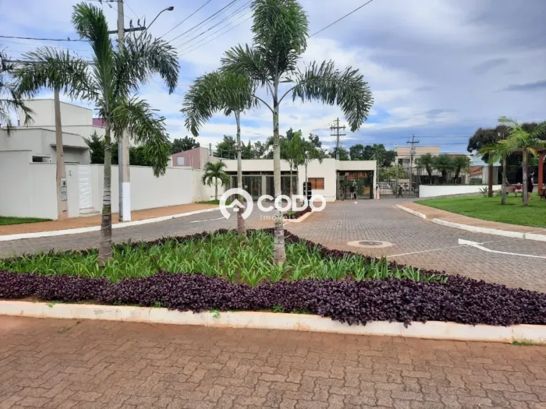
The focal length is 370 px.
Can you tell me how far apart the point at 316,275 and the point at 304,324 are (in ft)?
4.09

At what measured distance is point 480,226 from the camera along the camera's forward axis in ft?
36.0

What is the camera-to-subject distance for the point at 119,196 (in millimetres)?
13839

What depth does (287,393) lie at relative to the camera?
2.83m

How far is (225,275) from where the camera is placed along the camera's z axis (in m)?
5.32

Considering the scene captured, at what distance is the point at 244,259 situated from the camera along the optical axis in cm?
572

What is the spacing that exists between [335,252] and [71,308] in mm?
4016

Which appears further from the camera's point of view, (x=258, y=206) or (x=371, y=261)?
(x=258, y=206)

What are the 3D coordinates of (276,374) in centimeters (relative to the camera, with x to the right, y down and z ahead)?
(3, 141, 311)

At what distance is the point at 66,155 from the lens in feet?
64.5

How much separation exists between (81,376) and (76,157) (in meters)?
20.2

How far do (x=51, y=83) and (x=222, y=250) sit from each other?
3.94 metres

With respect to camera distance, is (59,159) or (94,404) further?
(59,159)

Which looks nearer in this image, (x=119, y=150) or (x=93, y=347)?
(x=93, y=347)

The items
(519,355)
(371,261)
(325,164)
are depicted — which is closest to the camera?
(519,355)

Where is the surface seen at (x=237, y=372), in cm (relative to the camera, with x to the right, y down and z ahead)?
(-29, 141, 313)

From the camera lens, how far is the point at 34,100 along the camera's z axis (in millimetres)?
24144

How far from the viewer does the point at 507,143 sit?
1452 centimetres

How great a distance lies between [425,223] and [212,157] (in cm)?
2464

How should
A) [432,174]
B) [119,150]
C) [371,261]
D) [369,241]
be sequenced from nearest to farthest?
[371,261], [369,241], [119,150], [432,174]

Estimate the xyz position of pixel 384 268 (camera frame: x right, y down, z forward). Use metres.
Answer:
(1.57, 0.90, 5.26)

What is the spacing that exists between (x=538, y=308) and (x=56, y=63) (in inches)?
287

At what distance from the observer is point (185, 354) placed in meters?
3.46
